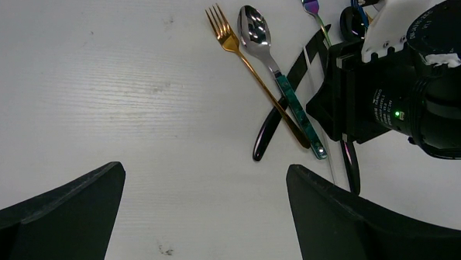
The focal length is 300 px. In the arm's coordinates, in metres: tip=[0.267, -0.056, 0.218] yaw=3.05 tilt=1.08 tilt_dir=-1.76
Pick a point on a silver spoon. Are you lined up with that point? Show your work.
Silver spoon: pixel (254, 32)
Going straight down, the gripper lands at: (177, 183)
Gap right in the picture ~ 0.086 m
Gap up in the picture ~ 0.180 m
Picture right, in the arm's axes = (cos(yaw), sin(yaw)) = (cos(3.05), sin(3.05)) = (-0.996, 0.091)
Picture up, in the arm's axes = (-sin(yaw), cos(yaw)) = (-0.091, -0.996)
Move = gap right * picture right + gap up * picture up = 0.086 * (-0.996, 0.091) + 0.180 * (-0.091, -0.996) = (-0.102, -0.171) m
Target = tip + move = (0.267, -0.056) + (-0.102, -0.171) = (0.165, -0.227) m
Length of the move = sqrt((-0.102)**2 + (-0.171)**2) = 0.199 m
Lined up (within 0.02 m)? 0.199 >= 0.02, so no
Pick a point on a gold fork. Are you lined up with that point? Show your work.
Gold fork: pixel (227, 37)
Going straight down, the gripper lands at: (177, 183)
Gap right in the picture ~ 0.056 m
Gap up in the picture ~ 0.179 m
Picture right, in the arm's axes = (cos(yaw), sin(yaw)) = (cos(3.05), sin(3.05)) = (-0.996, 0.091)
Picture up, in the arm's axes = (-sin(yaw), cos(yaw)) = (-0.091, -0.996)
Move = gap right * picture right + gap up * picture up = 0.056 * (-0.996, 0.091) + 0.179 * (-0.091, -0.996) = (-0.072, -0.173) m
Target = tip + move = (0.267, -0.056) + (-0.072, -0.173) = (0.195, -0.229) m
Length of the move = sqrt((-0.072)**2 + (-0.173)**2) = 0.187 m
Lined up (within 0.02 m)? 0.187 >= 0.02, so no
